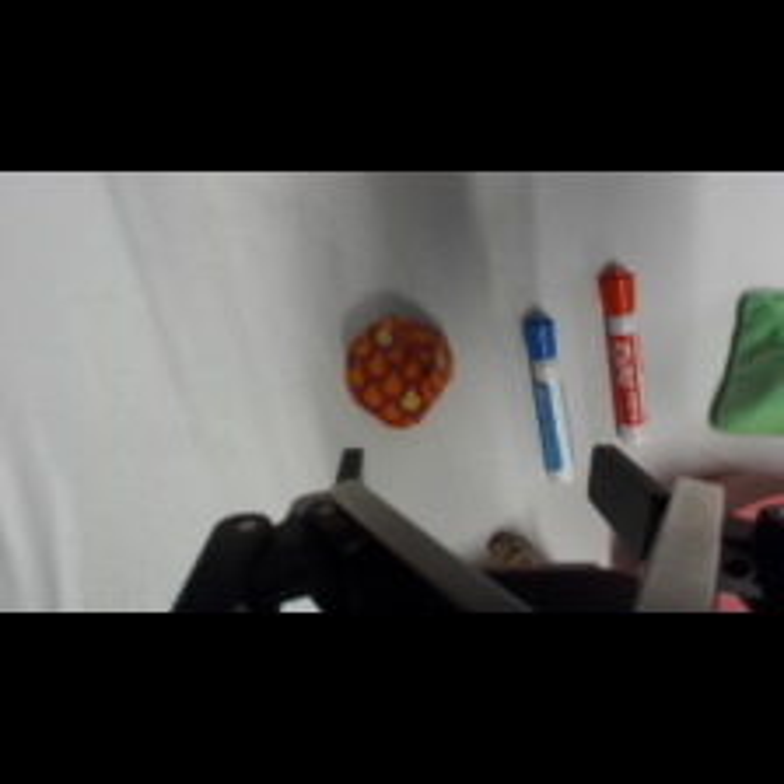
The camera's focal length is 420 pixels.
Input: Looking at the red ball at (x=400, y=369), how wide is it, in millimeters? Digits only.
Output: 60
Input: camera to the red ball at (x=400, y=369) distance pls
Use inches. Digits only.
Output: 9.7
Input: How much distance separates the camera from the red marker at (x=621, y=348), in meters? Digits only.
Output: 0.278
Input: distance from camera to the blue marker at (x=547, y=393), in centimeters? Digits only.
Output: 28.8
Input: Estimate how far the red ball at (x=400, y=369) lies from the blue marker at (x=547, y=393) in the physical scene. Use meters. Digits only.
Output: 0.110
